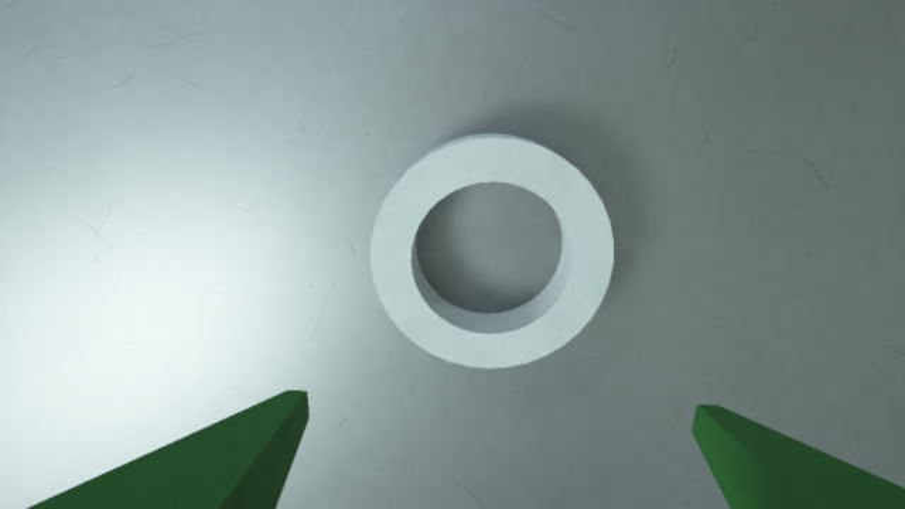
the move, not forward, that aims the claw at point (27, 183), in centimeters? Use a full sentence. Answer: The lateral and vertical move bringing the gripper in line with point (27, 183) is 23.2 centimeters left and 2.4 centimeters up.
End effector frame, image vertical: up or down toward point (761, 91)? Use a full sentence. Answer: Going by the hand-eye camera, the hand must shift toward point (761, 91) up.
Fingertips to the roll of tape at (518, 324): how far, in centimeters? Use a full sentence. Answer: The separation between the fingertips and the roll of tape at (518, 324) measures 13.6 centimeters.
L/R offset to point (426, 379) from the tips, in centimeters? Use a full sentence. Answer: The side-to-side move that centers the gripper on point (426, 379) is 3.0 centimeters left.
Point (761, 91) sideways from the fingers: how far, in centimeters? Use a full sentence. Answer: Relative to the jaws, the side-to-side position of point (761, 91) is 12.9 centimeters right.
